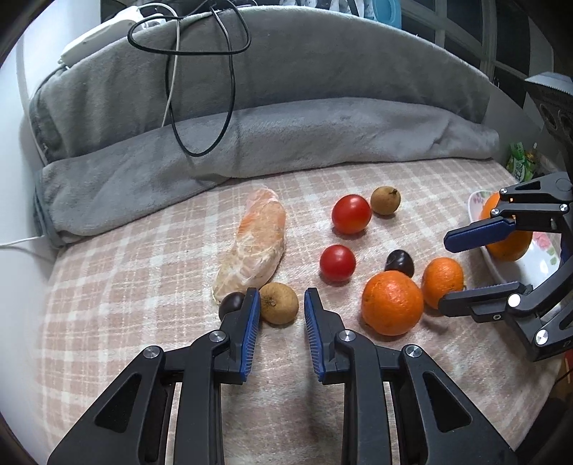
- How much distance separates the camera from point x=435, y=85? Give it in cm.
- The depth is 23.3 cm.
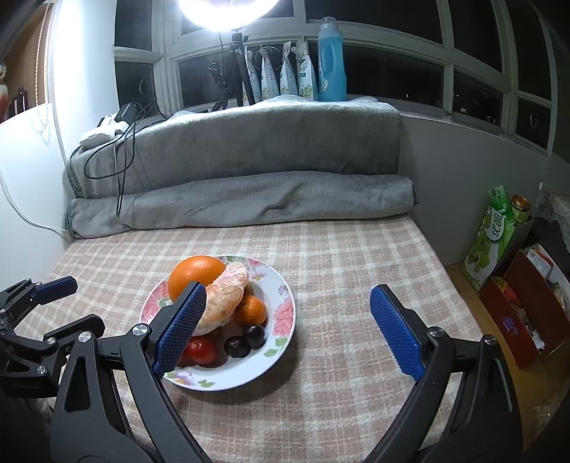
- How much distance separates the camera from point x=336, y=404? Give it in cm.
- The depth is 14.4 cm.
